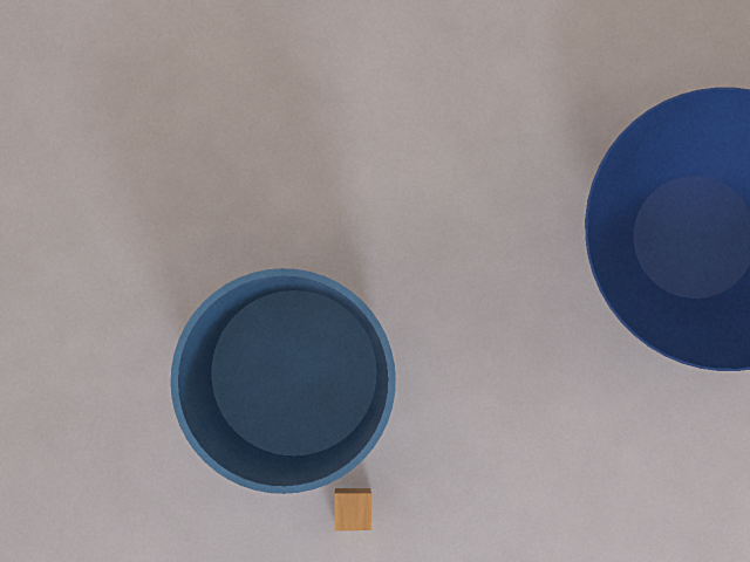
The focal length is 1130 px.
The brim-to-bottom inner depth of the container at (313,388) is 8.8 centimeters.
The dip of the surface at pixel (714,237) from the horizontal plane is 0°.
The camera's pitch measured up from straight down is 2°.
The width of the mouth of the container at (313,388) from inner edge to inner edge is 10.3 centimeters.
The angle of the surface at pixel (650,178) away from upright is 41°.
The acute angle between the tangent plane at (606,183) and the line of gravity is 30°.
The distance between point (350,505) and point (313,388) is 6.9 centimeters.
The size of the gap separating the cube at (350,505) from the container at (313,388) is 1.8 centimeters.
